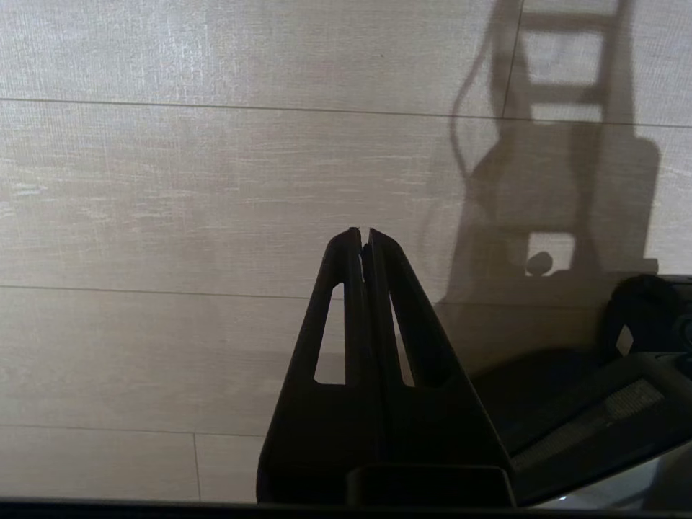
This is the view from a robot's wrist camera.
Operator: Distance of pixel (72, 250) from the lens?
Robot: Approximately 0.484 metres
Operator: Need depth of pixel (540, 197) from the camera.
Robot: Approximately 0.485 metres
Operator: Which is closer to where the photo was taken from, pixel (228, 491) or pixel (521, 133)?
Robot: Pixel (521, 133)
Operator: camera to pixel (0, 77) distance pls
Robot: Approximately 0.418 metres
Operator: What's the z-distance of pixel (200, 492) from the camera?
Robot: Approximately 0.622 metres
